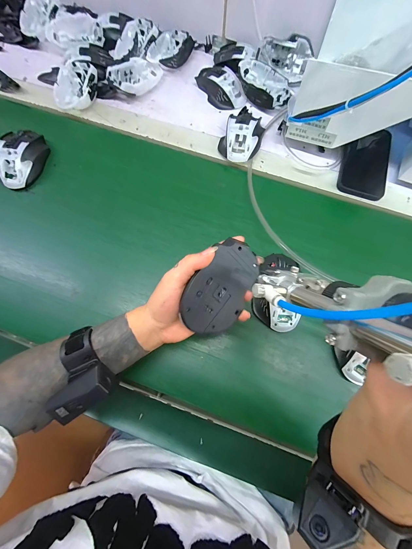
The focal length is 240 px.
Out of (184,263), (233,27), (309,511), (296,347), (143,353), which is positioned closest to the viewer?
(309,511)

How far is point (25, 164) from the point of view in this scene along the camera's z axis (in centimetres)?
42.1

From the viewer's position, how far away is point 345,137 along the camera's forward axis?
40.2 cm

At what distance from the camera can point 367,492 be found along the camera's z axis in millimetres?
155

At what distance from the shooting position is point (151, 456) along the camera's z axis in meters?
0.40

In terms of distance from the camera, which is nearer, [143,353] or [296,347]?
[143,353]

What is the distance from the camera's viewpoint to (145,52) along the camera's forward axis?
1.639 ft

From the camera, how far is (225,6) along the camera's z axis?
1.566 feet

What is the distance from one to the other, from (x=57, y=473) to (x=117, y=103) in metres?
0.71

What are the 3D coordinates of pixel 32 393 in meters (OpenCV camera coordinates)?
(-0.188, 0.129, 0.262)

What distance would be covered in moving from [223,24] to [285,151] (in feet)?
1.03

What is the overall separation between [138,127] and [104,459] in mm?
621

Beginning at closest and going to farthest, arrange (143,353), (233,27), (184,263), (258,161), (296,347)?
(184,263), (143,353), (296,347), (258,161), (233,27)

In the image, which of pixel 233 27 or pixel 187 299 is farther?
pixel 233 27

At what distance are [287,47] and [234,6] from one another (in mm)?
126

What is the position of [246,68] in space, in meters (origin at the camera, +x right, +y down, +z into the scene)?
(0.079, -0.409, 0.478)

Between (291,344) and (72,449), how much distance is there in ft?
1.46

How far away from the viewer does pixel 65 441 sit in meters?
0.44

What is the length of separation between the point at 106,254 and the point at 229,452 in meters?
0.41

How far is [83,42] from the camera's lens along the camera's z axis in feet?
1.69

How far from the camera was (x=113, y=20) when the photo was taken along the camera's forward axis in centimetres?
51.7

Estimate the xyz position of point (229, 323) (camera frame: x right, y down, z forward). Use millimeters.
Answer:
(28, 58, 287)

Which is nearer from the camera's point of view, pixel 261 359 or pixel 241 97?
pixel 261 359
